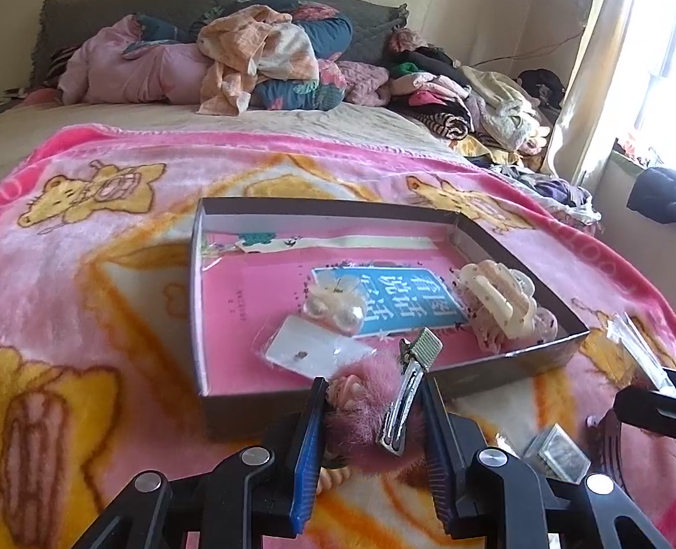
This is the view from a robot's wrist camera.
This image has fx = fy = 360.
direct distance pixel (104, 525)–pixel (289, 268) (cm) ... 27
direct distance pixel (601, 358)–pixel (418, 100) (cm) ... 155
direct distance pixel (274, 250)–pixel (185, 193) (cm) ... 17
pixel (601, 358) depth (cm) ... 28
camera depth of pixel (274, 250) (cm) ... 33
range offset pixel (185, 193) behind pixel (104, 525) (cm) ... 36
